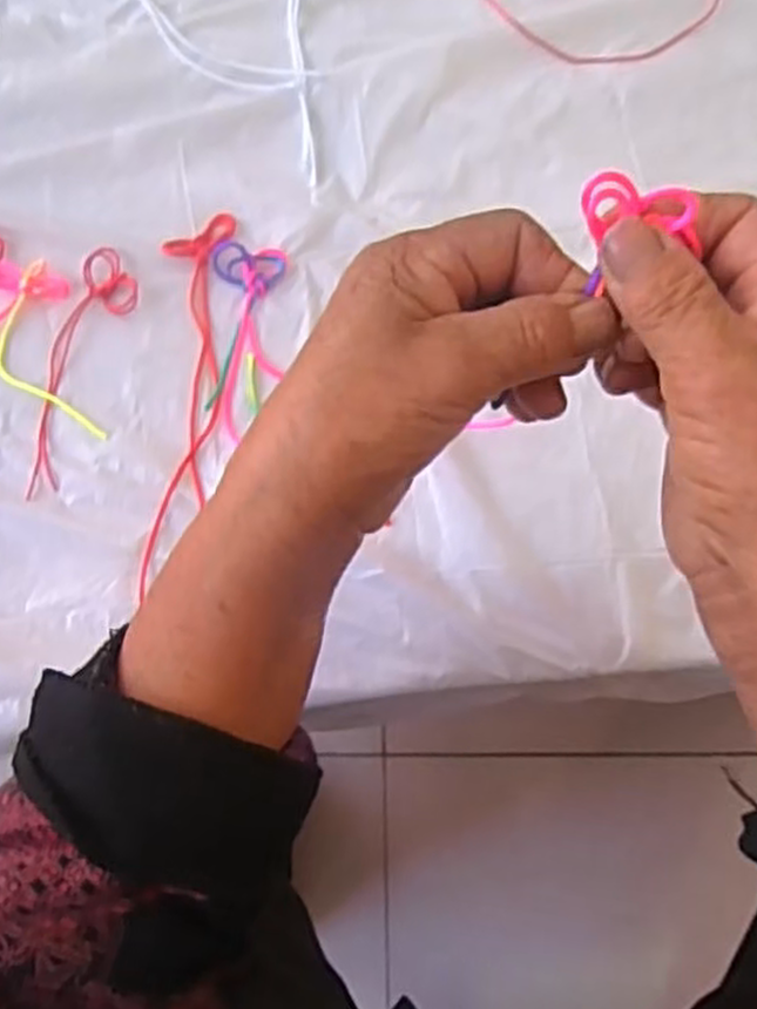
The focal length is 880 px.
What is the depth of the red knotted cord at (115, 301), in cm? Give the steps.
Opposite edges: (120, 256), (27, 497)
Physical size ~ 12.8 cm
Apparent size = sqrt((120 - 27)**2 + (497 - 256)**2) = 258 px
Distance from the camera = focal length * physical size / apparent size = 880 * 12.8 / 258 = 43.7 cm
